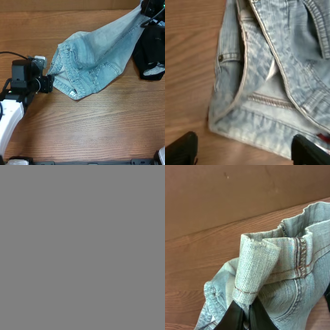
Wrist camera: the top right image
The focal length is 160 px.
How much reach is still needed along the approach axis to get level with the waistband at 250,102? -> Approx. 10.3 cm.
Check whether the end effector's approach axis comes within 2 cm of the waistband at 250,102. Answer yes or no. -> No
